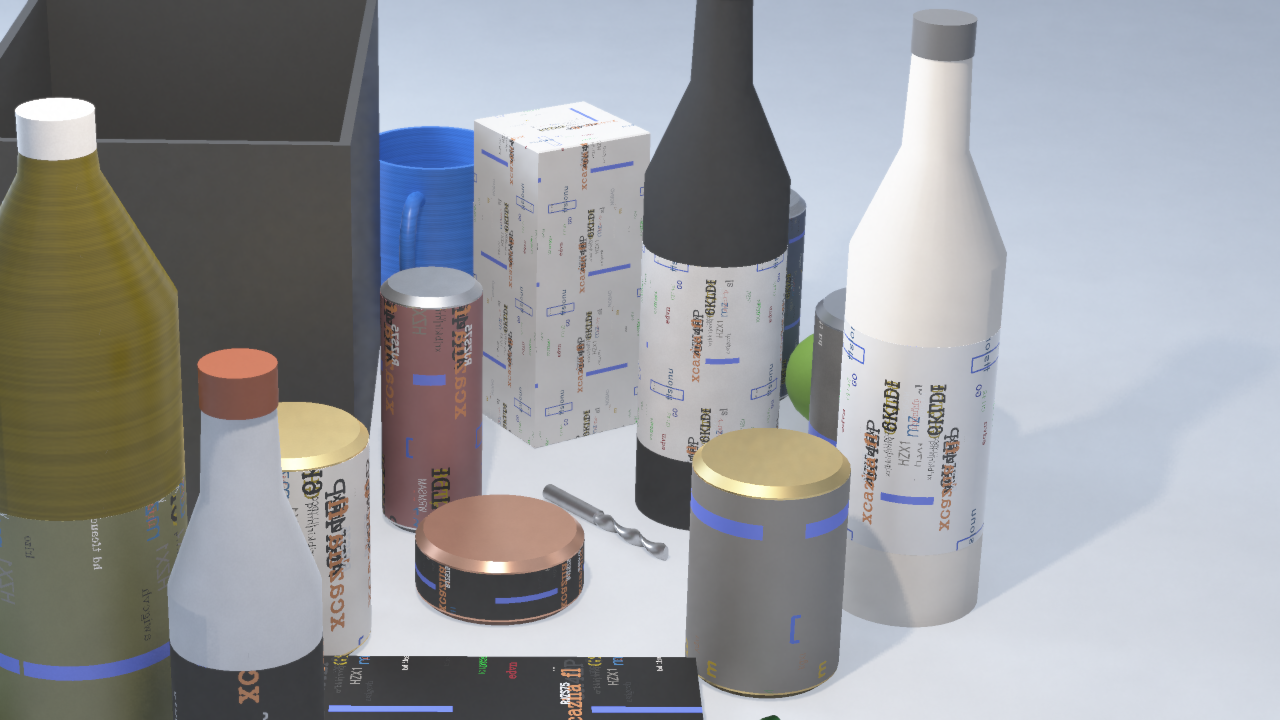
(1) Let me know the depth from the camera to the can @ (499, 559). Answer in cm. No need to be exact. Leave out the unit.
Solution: 128
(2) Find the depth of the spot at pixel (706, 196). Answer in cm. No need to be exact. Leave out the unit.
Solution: 133
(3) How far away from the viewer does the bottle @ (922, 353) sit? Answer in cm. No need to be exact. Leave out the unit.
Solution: 125
